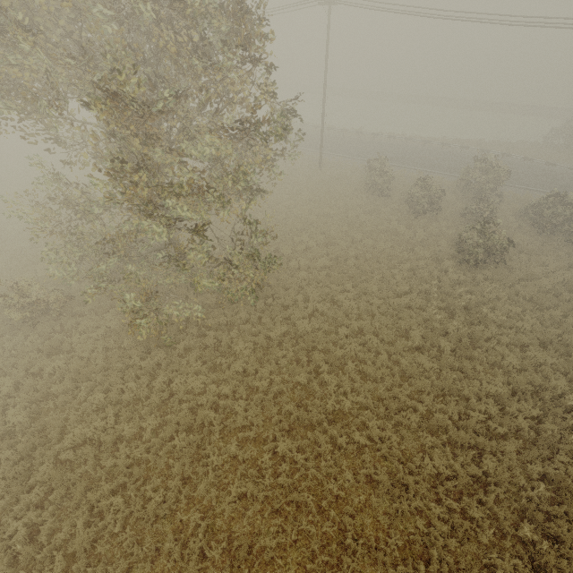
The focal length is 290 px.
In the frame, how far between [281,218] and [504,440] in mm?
17069

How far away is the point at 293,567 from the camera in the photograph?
766 cm

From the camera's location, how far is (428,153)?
104 feet

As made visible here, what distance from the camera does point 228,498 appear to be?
8477 millimetres

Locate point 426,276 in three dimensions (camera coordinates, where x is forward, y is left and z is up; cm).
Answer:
(1584, -775, 57)

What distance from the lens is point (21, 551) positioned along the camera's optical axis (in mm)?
7395

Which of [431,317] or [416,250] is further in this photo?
[416,250]

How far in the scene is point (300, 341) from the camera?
42.3 feet

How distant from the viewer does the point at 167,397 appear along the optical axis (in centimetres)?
1112

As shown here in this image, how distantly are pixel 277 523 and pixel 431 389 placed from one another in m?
7.29

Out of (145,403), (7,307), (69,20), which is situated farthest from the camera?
(7,307)

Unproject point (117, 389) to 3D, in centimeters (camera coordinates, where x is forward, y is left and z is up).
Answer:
(1134, 668, -406)

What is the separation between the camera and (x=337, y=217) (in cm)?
2062

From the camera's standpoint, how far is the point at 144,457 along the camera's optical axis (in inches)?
373

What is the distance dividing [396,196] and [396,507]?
69.4 ft

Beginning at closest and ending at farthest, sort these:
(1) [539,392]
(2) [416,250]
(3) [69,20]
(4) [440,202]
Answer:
1. (3) [69,20]
2. (1) [539,392]
3. (2) [416,250]
4. (4) [440,202]

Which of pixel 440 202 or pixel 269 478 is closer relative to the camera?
pixel 269 478

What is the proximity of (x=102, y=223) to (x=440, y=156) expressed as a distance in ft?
109

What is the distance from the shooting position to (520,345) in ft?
42.8

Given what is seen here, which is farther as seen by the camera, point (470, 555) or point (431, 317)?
point (431, 317)

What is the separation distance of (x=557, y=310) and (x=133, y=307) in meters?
19.6

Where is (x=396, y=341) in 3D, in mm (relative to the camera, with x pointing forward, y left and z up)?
(13188, -5048, -2534)
